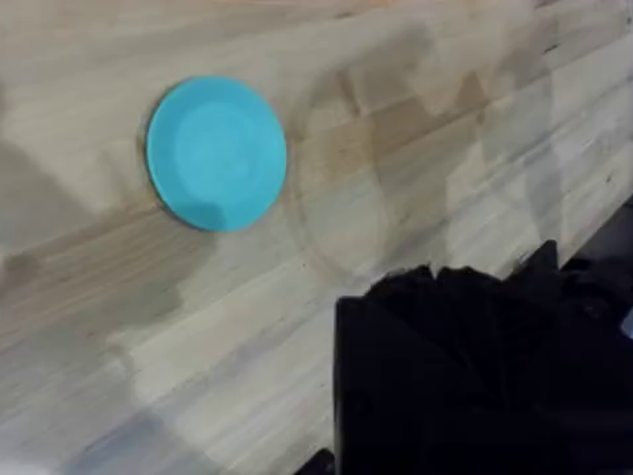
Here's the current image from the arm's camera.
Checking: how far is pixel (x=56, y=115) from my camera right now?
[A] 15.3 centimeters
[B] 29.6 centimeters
B

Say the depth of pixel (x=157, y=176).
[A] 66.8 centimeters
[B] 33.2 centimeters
B

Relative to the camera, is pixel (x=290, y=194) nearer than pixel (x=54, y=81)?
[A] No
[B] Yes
A

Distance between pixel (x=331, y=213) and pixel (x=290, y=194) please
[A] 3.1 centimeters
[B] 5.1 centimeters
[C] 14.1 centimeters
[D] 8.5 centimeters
B

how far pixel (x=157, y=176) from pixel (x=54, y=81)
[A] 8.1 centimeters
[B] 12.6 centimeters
A

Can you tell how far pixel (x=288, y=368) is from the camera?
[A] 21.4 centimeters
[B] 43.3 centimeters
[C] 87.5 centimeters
B

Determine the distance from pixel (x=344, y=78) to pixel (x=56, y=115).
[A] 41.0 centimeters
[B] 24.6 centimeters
B

